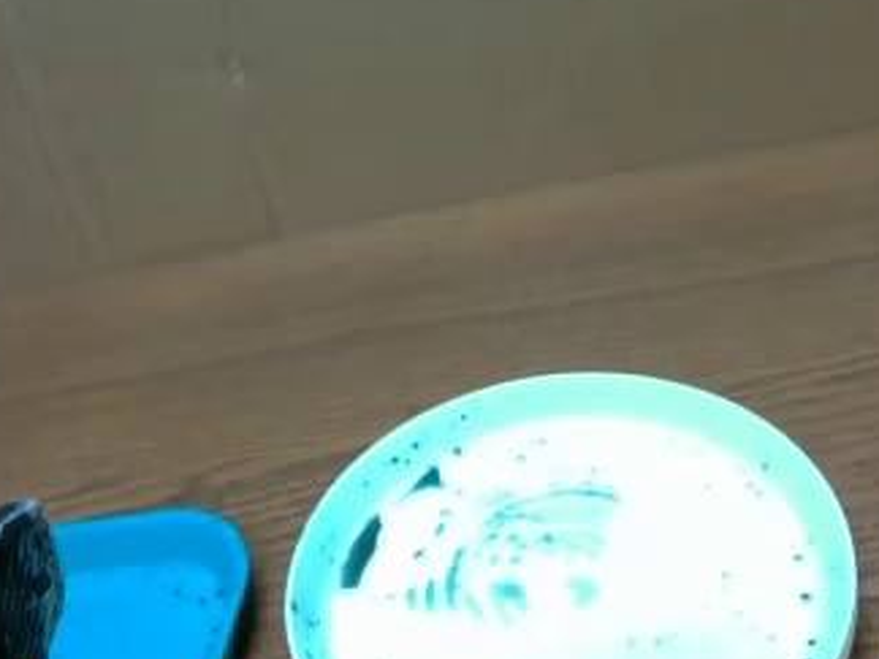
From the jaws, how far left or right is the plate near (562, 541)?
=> 1.2 inches right
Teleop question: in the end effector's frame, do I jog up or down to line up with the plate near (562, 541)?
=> down
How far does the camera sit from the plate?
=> approximately 12.6 inches
